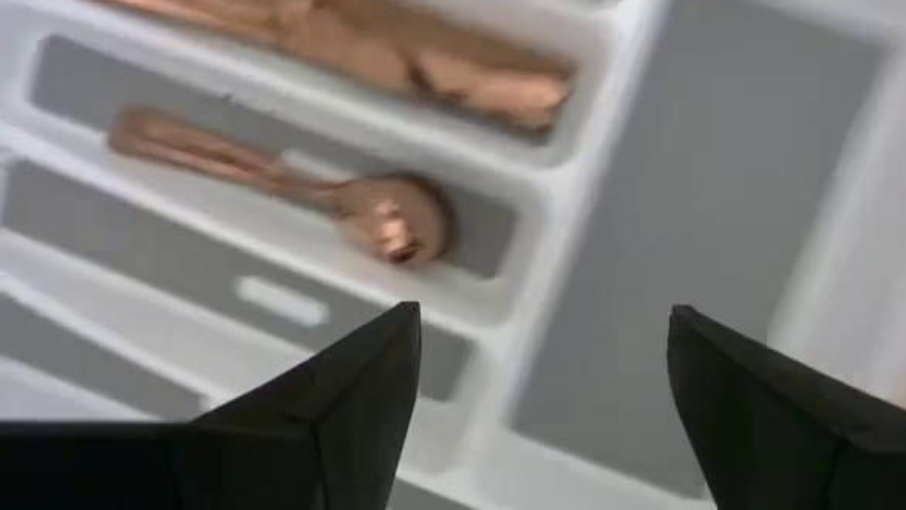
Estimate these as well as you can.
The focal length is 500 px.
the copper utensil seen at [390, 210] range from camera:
0.20 m
